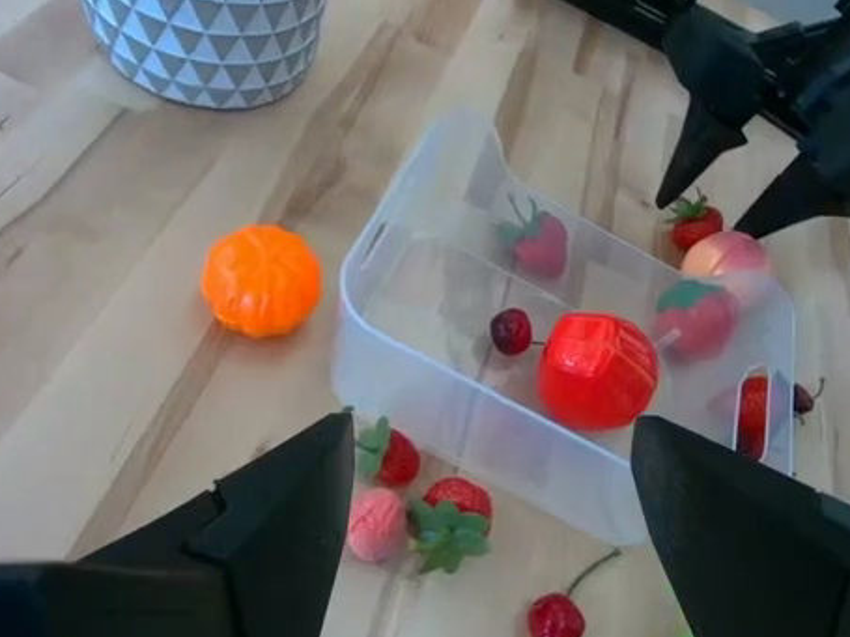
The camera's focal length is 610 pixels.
Question: Between the dark red berry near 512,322 and the red toy strawberry near 694,223, which sits closer to the robot's fingertips?
Options: the red toy strawberry | the dark red berry
Answer: the dark red berry

Question: Going by the photo, to move the red toy strawberry near 694,223 to where the orange ball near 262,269 is, would you go right or left?
Options: left | right
Answer: left

Question: depth relative to the camera, the red toy strawberry near 694,223 vs the orange ball: farther or closer?
Options: closer | farther
Answer: farther

